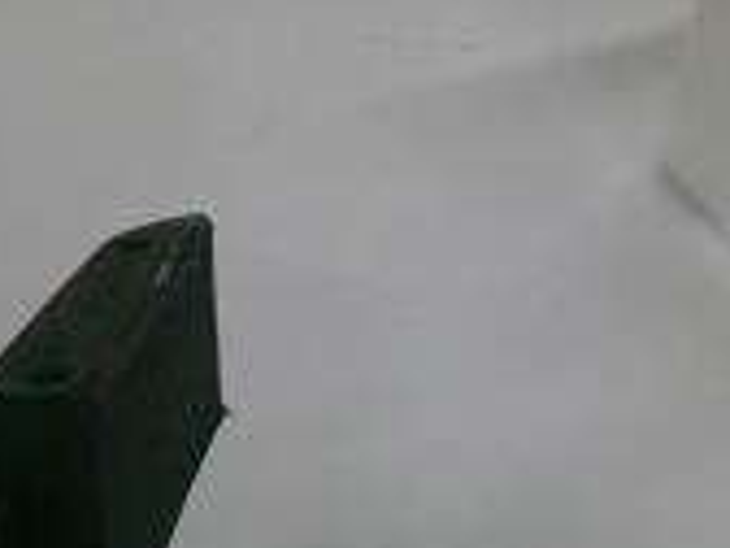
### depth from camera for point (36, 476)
About 7.0 centimeters.

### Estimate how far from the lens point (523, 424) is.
About 19.6 centimeters.

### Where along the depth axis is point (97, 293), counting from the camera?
About 8.4 centimeters.

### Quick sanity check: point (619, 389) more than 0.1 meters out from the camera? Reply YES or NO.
YES.

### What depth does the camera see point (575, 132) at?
About 26.8 centimeters.

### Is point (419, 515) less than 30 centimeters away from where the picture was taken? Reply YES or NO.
YES.

